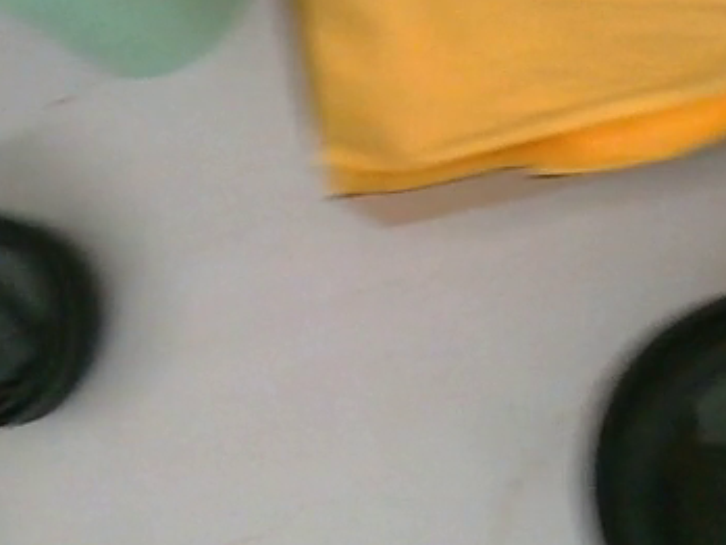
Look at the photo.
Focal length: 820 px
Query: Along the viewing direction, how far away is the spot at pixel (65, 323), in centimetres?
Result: ~31.2cm
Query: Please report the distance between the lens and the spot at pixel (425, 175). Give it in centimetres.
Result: ~26.5cm
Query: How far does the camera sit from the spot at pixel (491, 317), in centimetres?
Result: ~30.4cm
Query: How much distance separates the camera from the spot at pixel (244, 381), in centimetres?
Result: ~33.0cm
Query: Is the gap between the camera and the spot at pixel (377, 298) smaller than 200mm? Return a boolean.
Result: False
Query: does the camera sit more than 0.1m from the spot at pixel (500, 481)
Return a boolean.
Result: True
